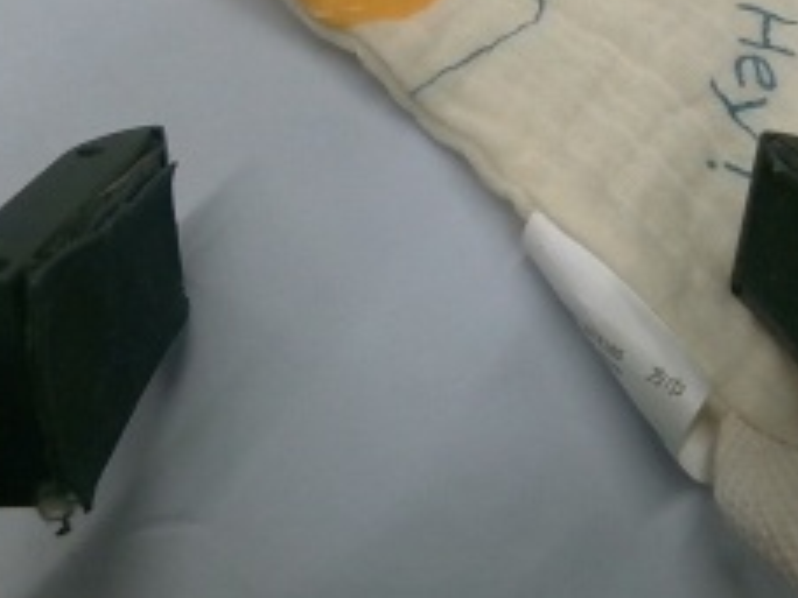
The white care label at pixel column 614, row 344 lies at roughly 3.9 inches from the camera.
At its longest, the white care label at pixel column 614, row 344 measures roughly 1.4 inches.
